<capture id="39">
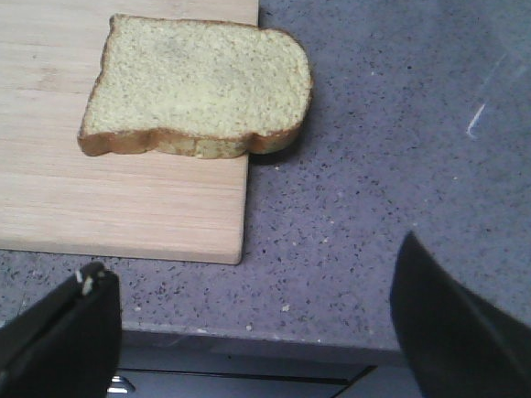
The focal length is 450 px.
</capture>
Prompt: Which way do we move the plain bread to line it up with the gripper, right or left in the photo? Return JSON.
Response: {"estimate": "right"}

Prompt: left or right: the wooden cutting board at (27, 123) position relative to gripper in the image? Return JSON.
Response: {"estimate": "left"}

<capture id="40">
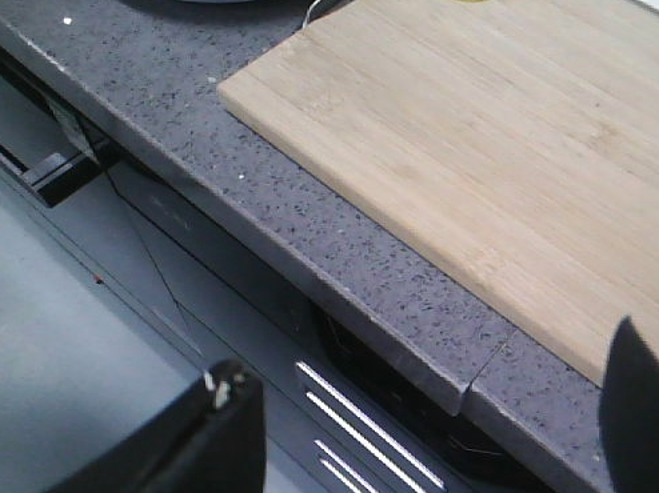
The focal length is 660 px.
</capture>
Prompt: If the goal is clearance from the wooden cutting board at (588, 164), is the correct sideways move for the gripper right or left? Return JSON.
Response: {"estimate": "left"}

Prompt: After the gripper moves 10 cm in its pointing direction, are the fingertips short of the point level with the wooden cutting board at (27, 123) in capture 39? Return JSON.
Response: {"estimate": true}

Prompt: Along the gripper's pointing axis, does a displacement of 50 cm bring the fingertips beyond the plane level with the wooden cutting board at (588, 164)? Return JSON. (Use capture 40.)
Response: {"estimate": true}

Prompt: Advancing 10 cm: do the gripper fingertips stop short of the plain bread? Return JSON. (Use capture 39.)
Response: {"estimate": true}

